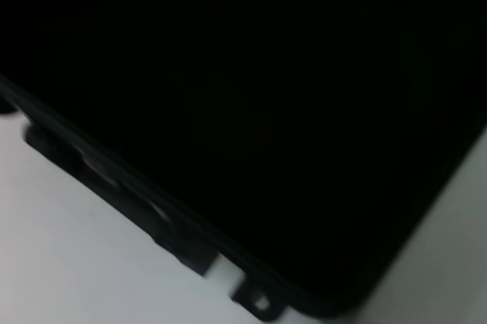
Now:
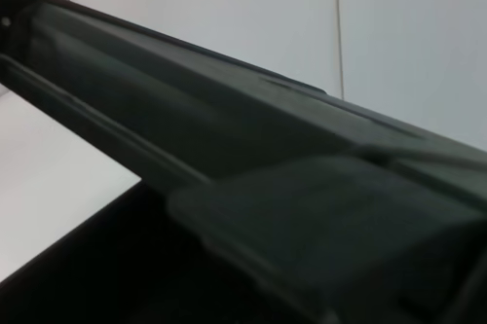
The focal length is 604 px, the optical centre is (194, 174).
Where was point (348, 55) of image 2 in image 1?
out of view
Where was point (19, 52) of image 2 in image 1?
out of view
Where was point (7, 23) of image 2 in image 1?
out of view
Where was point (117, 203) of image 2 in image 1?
out of view
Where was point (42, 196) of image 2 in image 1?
out of view
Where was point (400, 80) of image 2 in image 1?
out of view
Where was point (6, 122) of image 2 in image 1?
out of view
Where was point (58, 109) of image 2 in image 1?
out of view
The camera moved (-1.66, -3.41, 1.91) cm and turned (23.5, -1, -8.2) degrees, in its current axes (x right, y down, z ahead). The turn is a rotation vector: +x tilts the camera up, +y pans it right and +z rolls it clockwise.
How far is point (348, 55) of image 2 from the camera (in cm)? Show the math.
In image 1: out of view, so can't triangulate
Depth by eye: about 48.9 cm
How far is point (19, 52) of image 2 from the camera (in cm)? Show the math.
In image 1: out of view, so can't triangulate
Depth by eye: about 18.1 cm
